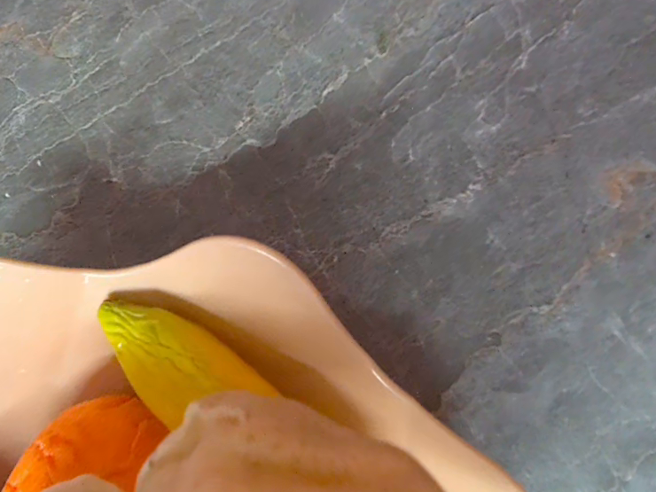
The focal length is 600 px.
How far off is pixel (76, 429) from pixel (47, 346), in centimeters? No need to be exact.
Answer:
3 cm
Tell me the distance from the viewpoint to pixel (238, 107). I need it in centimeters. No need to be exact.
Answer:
23 cm
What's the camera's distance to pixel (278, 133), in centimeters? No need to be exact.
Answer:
23 cm
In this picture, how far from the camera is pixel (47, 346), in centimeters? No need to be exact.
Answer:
19 cm
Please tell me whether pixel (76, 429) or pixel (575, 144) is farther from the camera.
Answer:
Pixel (575, 144)
